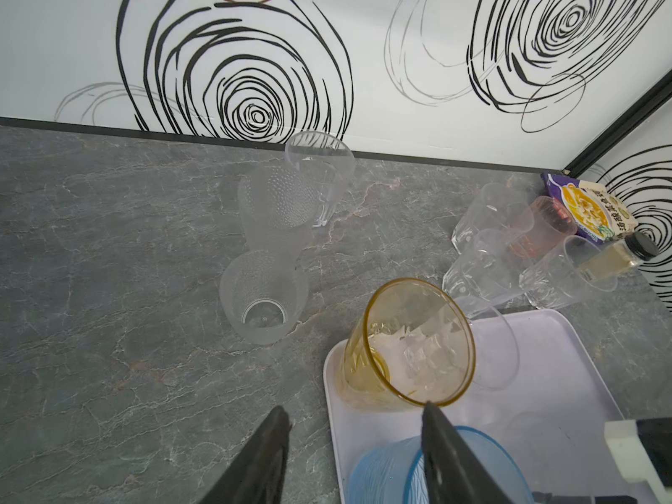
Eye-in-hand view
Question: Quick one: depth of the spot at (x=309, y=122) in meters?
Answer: 0.485 m.

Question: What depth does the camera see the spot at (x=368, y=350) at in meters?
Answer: 0.176 m.

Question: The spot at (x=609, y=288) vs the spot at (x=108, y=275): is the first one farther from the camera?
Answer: Yes.

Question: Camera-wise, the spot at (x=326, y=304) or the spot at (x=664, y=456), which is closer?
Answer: The spot at (x=664, y=456).

